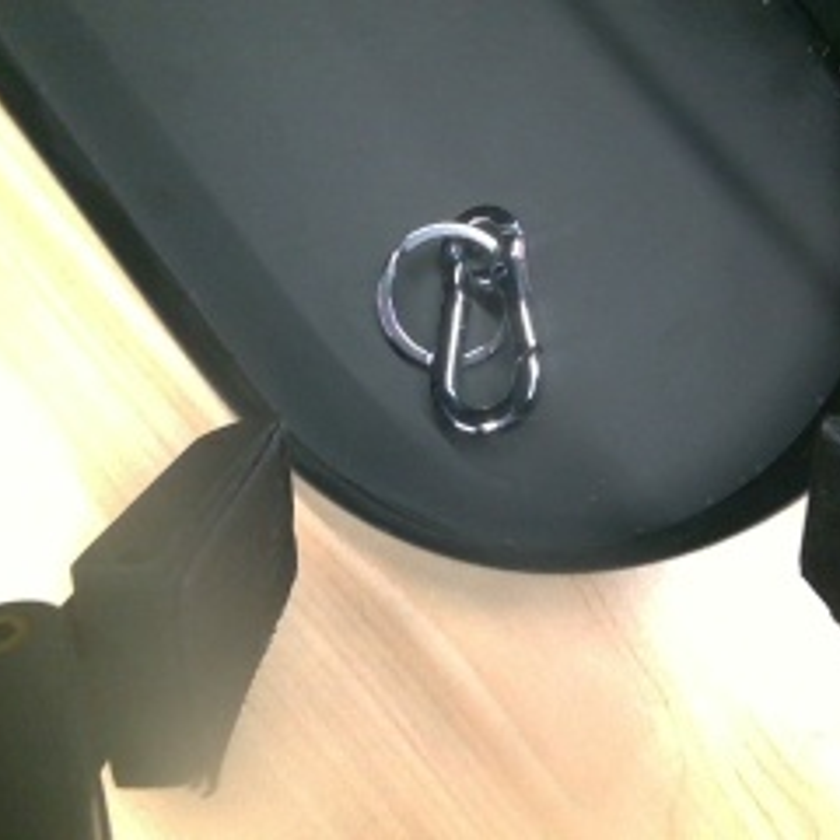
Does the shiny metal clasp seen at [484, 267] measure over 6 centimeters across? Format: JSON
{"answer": false}

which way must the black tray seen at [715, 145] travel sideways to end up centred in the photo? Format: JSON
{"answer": "left"}

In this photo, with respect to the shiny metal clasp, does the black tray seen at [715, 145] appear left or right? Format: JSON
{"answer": "right"}

